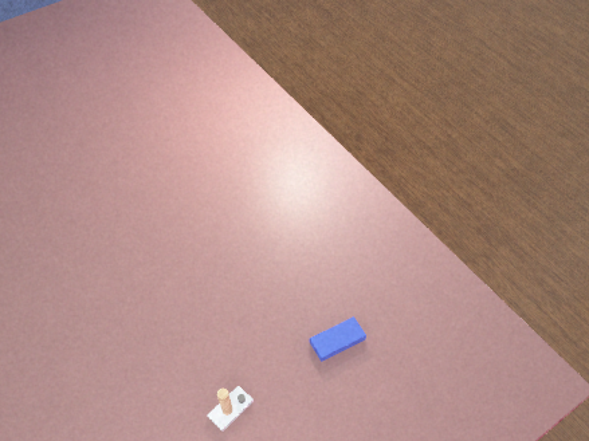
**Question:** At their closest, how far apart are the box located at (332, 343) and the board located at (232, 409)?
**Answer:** 13.3 centimetres

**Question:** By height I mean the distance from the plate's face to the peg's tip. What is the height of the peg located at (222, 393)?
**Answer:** 7.0 centimetres

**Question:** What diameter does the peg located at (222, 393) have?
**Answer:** 1.7 centimetres

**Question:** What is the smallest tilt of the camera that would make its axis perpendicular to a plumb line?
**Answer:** 52 degrees

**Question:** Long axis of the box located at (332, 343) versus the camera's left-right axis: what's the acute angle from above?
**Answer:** 28 degrees

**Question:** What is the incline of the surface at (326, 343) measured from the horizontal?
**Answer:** 0 degrees

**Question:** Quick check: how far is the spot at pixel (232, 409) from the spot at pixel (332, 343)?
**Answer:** 19.9 centimetres

